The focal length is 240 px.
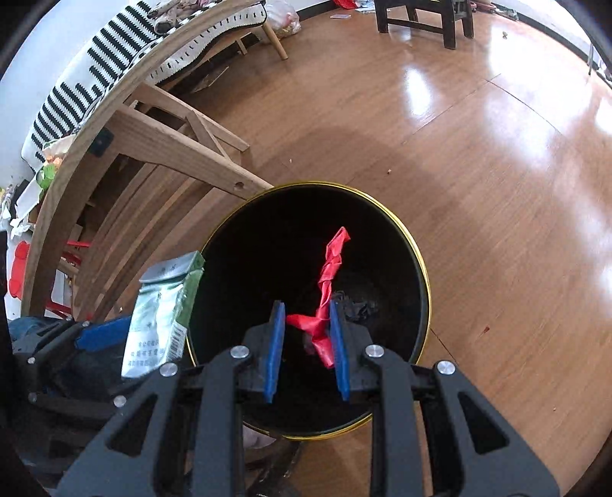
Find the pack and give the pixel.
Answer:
[165, 306]

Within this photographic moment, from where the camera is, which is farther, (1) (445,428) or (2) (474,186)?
(2) (474,186)

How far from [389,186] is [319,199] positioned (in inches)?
12.30

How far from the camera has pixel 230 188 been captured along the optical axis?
331mm

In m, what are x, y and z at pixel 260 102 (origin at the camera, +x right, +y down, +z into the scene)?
(-0.186, -0.593, 0.787)

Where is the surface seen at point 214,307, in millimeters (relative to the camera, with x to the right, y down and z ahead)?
(-115, 69, 272)

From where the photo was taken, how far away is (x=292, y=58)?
886 millimetres

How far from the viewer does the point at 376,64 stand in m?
0.67

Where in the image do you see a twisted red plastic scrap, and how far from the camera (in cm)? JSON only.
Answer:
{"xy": [330, 267], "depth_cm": 13.7}

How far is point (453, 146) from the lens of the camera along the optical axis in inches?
18.07

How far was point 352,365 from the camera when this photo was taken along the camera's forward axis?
0.233 feet

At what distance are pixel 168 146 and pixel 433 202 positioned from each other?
1.584ft

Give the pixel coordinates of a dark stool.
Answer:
(420, 15)

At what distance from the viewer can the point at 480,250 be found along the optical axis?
372 mm

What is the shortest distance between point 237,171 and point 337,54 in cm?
93.2

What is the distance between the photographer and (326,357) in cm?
11.7

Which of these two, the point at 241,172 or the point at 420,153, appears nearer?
the point at 241,172

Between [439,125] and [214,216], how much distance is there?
67.5cm

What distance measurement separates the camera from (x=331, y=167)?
554 mm

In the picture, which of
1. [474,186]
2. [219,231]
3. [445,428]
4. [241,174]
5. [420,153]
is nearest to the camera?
[445,428]
